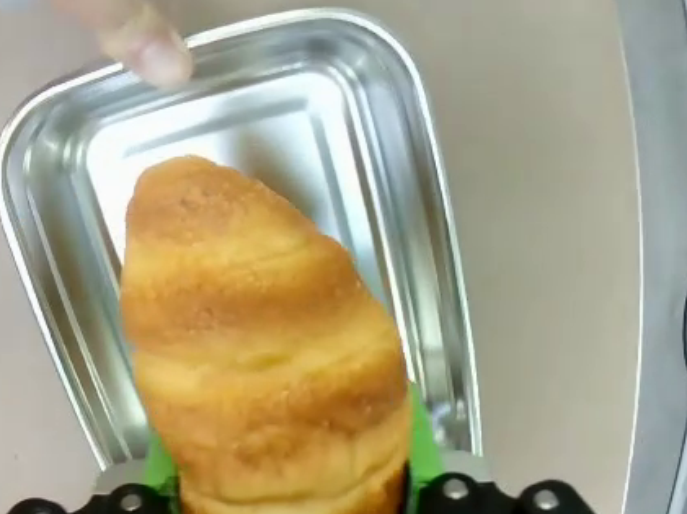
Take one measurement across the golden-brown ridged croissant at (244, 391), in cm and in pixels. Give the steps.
True span ≈ 5.2 cm
Edge pixels: (146, 413), (404, 356)
Span in the image = √((404 − 146)² + (413 − 356)²) = 264 px
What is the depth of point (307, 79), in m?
0.201
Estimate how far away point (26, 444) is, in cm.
24.4
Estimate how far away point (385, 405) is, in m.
0.108
